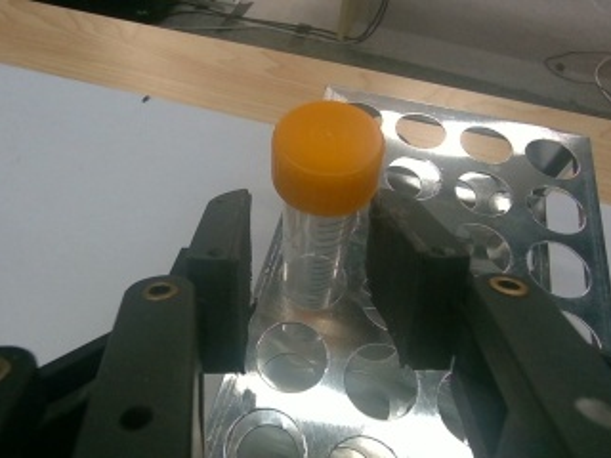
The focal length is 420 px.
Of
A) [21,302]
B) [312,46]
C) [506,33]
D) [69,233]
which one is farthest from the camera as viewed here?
[506,33]

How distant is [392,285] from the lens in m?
0.084

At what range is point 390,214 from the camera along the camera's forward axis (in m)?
0.087

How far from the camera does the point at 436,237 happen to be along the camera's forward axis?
0.256 ft

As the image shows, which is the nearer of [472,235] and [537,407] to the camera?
[537,407]

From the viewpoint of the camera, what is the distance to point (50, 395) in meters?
0.059

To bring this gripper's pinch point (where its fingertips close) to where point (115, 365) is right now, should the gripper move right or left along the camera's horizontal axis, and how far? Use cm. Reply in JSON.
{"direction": "left", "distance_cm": 2.7}

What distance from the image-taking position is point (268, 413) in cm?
10.1

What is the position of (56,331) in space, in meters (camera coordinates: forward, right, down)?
(0.179, -0.112, 0.046)

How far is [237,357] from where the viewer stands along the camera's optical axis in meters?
0.079

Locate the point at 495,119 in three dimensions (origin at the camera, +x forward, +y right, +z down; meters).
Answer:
(0.163, 0.072, -0.042)

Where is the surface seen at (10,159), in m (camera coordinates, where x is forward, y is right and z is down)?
(0.230, -0.172, -0.041)

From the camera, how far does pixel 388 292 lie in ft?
0.284

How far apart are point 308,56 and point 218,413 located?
148.5 cm

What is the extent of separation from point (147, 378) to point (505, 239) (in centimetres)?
11.6

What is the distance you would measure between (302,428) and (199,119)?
8.13 inches

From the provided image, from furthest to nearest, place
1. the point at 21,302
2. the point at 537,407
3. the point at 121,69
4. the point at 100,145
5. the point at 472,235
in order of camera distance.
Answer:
the point at 121,69
the point at 100,145
the point at 21,302
the point at 472,235
the point at 537,407

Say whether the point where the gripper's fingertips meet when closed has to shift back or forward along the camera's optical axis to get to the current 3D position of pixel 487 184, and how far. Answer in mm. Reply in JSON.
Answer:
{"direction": "forward", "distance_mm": 32}

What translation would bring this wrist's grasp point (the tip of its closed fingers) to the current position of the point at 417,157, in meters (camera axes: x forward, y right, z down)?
(0.036, 0.037, -0.032)

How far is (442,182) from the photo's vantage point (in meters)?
0.144

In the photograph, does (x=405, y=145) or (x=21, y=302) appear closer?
(x=405, y=145)

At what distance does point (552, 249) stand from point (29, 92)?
30.3 centimetres

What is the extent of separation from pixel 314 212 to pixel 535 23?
198.7 cm

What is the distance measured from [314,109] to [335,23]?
5.406 ft

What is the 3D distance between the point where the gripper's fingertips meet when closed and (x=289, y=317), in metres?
0.020

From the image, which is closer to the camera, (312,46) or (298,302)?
(298,302)

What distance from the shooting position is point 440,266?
2.85 inches
